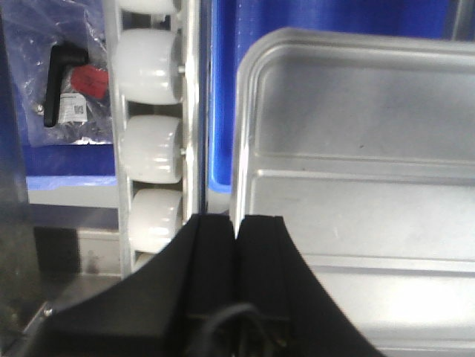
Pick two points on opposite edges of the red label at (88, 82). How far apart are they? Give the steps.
True size ≈ 4.8 cm
Edge pixels: (84, 94), (94, 67)
Size in the image = √((94 − 84)² + (94 − 67)²) = 29 px
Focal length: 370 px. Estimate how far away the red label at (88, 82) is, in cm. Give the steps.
Depth = focal length × true size / size in the image = 370 × 4.8 / 29 = 61.2 cm
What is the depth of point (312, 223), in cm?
15.8
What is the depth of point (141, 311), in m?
0.063
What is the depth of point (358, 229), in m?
0.159
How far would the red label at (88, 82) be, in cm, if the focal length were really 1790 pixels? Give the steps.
Depth = focal length × true size / size in the image = 1790 × 4.8 / 29 = 296.3 cm
